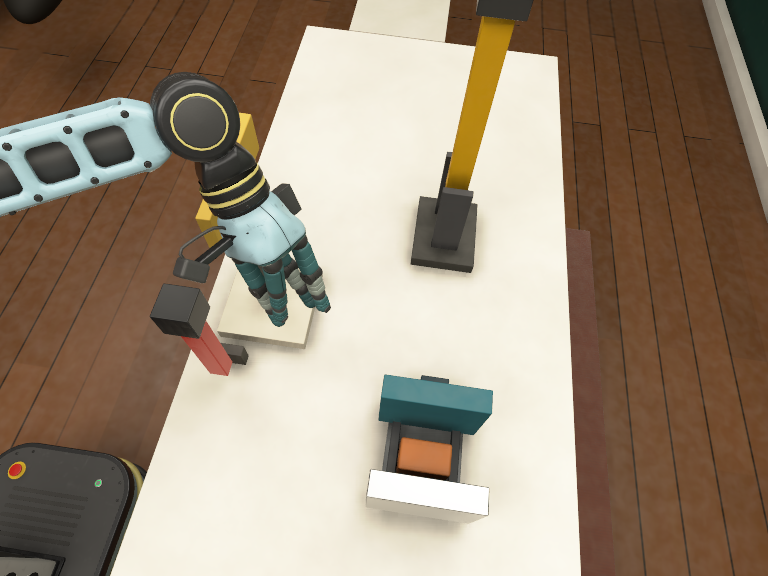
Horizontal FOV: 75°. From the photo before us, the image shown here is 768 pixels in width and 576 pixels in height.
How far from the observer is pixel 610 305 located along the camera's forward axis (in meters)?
2.022

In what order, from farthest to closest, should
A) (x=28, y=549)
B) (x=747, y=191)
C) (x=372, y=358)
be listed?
(x=747, y=191) > (x=28, y=549) > (x=372, y=358)

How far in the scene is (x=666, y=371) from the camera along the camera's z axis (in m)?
1.891

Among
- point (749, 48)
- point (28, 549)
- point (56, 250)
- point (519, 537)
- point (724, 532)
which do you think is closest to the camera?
point (519, 537)

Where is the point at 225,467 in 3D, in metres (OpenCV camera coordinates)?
(-0.289, 0.328, 0.908)

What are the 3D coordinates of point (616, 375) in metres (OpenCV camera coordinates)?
(0.876, 0.330, 1.876)

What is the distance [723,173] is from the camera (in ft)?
7.881

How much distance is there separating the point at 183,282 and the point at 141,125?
1.729m

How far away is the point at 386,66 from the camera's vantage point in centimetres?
147.0

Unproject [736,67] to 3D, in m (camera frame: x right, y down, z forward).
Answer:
(1.884, -1.179, 2.660)

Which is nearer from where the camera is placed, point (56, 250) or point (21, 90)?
point (56, 250)

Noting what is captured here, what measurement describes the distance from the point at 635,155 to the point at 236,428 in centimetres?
231.5

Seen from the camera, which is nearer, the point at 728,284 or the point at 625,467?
the point at 625,467

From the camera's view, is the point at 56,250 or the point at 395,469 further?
the point at 56,250

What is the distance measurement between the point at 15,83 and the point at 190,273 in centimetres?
286.7

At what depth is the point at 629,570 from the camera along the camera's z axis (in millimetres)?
1560

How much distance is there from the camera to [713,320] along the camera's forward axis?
79.00 inches

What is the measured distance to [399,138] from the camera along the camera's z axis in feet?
4.360

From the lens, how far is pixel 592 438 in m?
1.742

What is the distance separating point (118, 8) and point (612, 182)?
2.865 meters

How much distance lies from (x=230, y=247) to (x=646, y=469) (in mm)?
1751

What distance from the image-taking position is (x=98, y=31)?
2740mm

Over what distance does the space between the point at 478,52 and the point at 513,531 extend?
31.26 inches
